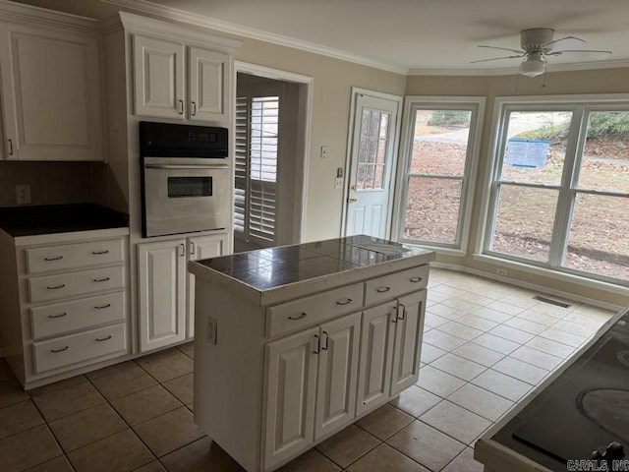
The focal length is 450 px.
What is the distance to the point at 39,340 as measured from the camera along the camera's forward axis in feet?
8.61

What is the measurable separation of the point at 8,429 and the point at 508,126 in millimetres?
5242

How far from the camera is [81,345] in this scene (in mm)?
2787

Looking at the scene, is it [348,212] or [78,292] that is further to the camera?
[348,212]

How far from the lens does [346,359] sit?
2186 millimetres

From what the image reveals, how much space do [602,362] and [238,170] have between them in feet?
14.3

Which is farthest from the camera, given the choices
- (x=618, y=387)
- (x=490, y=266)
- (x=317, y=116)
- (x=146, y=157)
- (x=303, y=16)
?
(x=490, y=266)

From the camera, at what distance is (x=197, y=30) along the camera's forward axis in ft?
9.52

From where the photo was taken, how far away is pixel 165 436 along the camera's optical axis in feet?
7.60

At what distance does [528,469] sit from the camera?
87 cm

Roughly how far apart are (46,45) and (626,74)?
488 cm

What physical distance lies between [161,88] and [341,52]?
228 centimetres

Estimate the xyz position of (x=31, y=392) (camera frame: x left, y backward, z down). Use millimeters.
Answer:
(1638, -2635, 909)

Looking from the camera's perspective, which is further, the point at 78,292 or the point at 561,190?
the point at 561,190

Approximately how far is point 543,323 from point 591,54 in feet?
7.90

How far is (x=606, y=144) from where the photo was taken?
4578 millimetres

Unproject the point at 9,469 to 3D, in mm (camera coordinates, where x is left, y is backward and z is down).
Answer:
(1364, -2031, 1043)

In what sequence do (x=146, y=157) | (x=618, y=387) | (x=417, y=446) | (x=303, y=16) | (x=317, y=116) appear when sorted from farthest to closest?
(x=317, y=116), (x=303, y=16), (x=146, y=157), (x=417, y=446), (x=618, y=387)

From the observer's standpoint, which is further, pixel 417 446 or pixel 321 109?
pixel 321 109

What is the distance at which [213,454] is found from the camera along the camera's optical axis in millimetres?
2197

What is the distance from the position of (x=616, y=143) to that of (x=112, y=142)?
4.60 meters

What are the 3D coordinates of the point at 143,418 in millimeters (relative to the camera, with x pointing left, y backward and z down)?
(921, -2455, 985)

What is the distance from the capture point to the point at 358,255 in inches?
95.1
